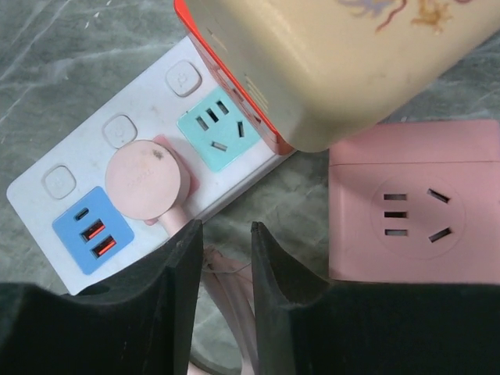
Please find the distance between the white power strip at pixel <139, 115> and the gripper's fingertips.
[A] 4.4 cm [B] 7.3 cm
[B]
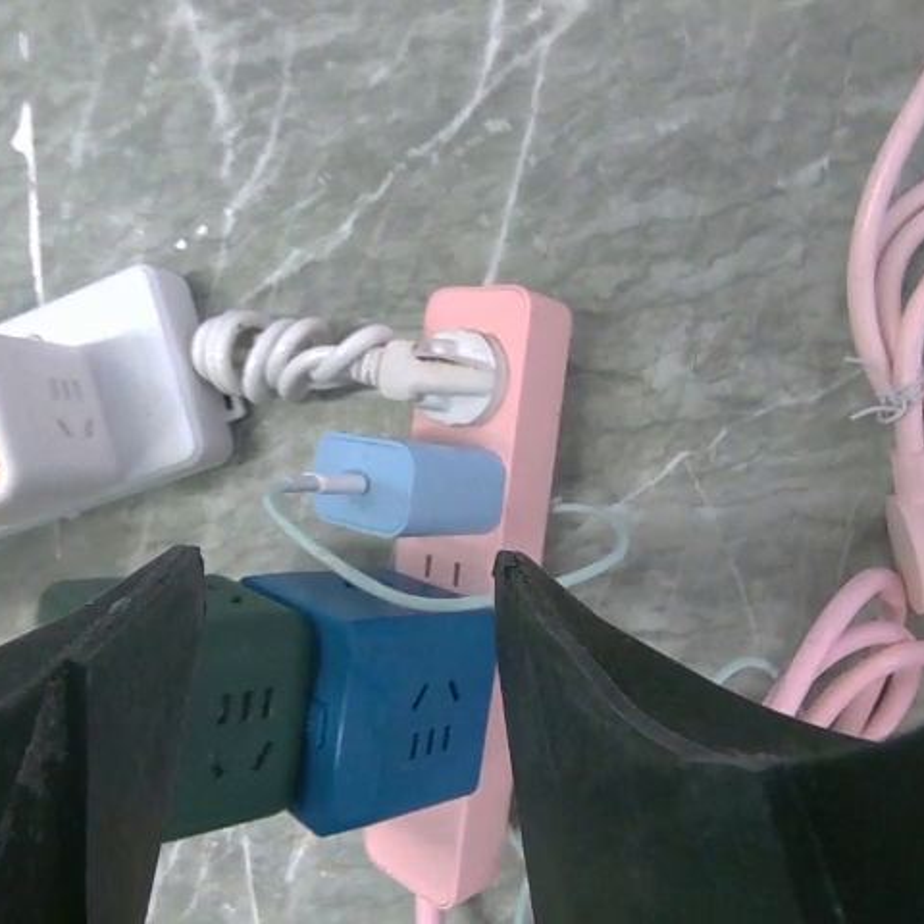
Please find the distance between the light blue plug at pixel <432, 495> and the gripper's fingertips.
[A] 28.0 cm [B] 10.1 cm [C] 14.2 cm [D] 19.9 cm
[B]
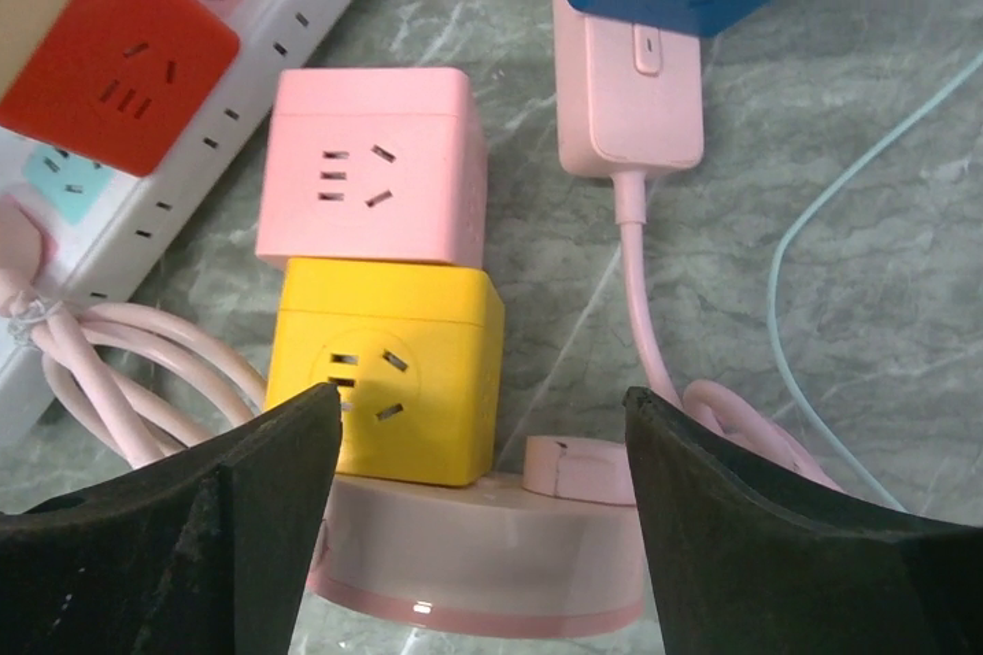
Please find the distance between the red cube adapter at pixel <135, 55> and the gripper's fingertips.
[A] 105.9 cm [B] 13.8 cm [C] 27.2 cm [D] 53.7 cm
[B]
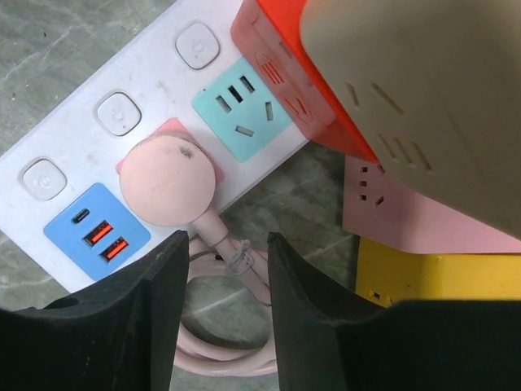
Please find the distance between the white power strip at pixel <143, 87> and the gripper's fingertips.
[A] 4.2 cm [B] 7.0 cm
[B]
